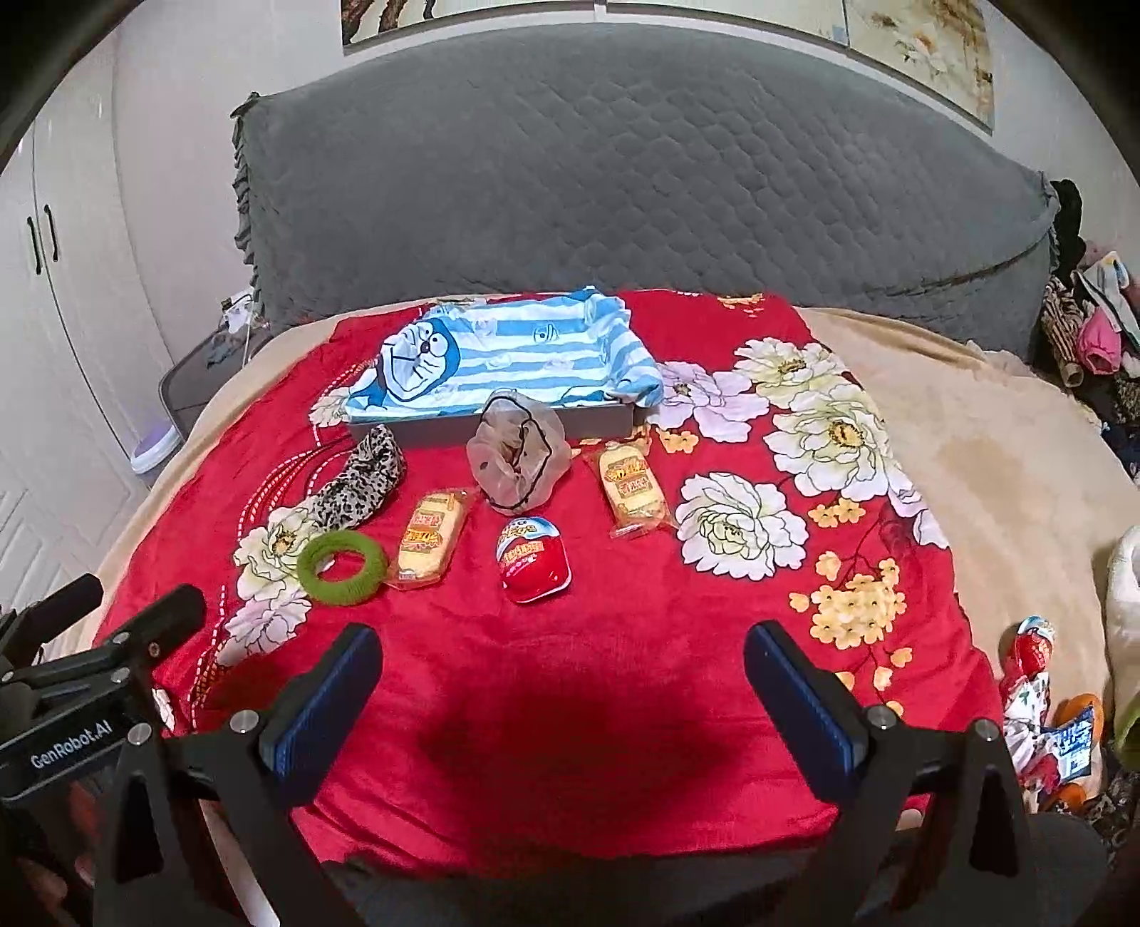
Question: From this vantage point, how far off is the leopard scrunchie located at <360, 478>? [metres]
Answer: around 0.377 metres

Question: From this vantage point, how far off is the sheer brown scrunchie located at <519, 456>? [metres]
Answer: around 0.371 metres

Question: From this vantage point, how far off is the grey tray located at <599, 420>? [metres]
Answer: around 0.412 metres

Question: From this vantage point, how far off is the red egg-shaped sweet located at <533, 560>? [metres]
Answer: around 0.284 metres

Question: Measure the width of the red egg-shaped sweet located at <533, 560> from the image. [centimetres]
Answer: around 4.5 centimetres

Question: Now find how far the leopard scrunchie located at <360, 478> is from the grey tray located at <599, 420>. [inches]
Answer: around 9.2 inches

